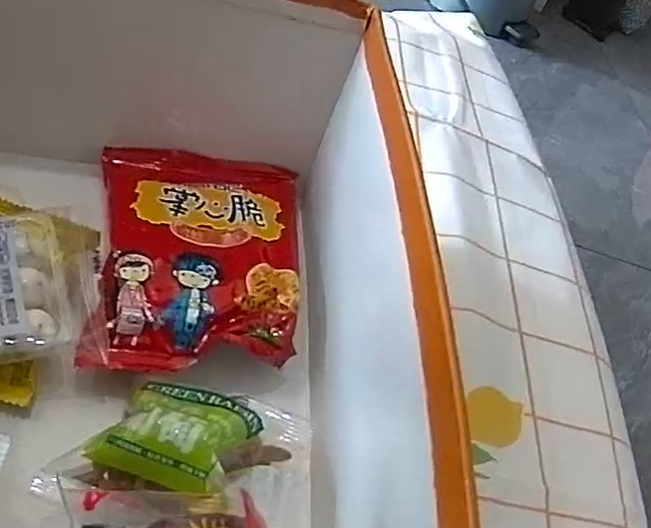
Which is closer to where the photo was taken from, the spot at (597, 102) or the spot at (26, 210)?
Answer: The spot at (26, 210)
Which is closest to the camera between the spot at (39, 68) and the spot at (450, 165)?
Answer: The spot at (39, 68)
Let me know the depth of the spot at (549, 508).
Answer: 30.1 cm
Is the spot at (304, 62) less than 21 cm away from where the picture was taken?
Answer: No
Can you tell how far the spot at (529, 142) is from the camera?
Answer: 48.4 cm
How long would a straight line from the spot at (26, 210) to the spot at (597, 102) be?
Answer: 147.5 cm
